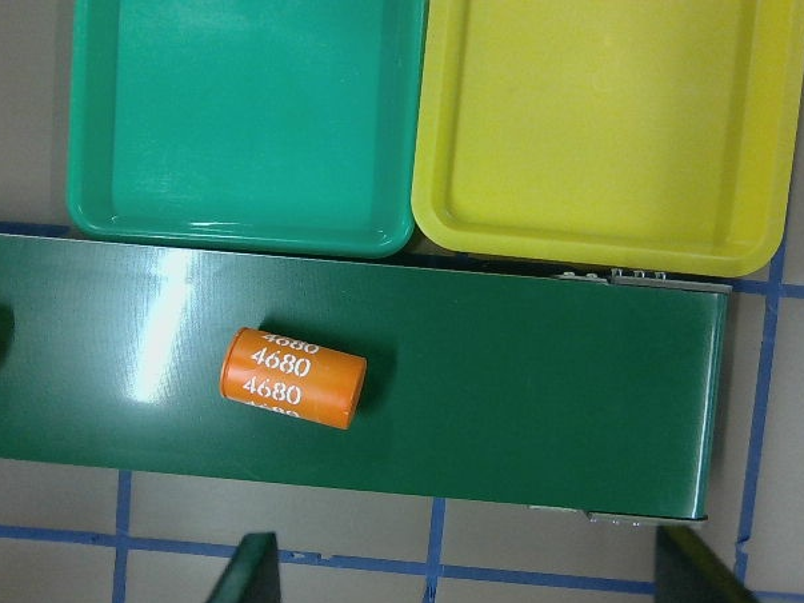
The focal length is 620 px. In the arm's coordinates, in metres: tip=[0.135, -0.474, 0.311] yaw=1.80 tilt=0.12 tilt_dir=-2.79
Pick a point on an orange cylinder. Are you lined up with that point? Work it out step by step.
Orange cylinder: at (274, 372)
Going straight down, the gripper lands at: (443, 410)
Gap right in the image ~ -0.104 m
Gap up in the image ~ 0.030 m
Image right, in the arm's axes = (cos(yaw), sin(yaw)) = (cos(1.80), sin(1.80)) = (-0.227, 0.974)
Image up, in the arm's axes = (-sin(yaw), cos(yaw)) = (-0.974, -0.227)
Move = gap right * image right + gap up * image up = -0.104 * (-0.227, 0.974) + 0.030 * (-0.974, -0.227) = (-0.006, -0.108) m
Target = tip + move = (0.135, -0.474) + (-0.006, -0.108) = (0.129, -0.582) m
Length of the move = sqrt((-0.006)**2 + (-0.108)**2) = 0.108 m
Lined up (within 0.02 m)? 0.108 >= 0.02, so no
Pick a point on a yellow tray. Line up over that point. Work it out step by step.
Yellow tray: at (599, 132)
Going straight down, the gripper lands at: (443, 410)
Gap right in the image ~ 0.122 m
Gap up in the image ~ 0.197 m
Image right, in the arm's axes = (cos(yaw), sin(yaw)) = (cos(1.80), sin(1.80)) = (-0.227, 0.974)
Image up, in the arm's axes = (-sin(yaw), cos(yaw)) = (-0.974, -0.227)
Move = gap right * image right + gap up * image up = 0.122 * (-0.227, 0.974) + 0.197 * (-0.974, -0.227) = (-0.220, 0.074) m
Target = tip + move = (0.135, -0.474) + (-0.220, 0.074) = (-0.085, -0.400) m
Length of the move = sqrt((-0.220)**2 + 0.074**2) = 0.232 m
Lined up to begin with (within 0.02 m)? 0.232 >= 0.02, so no
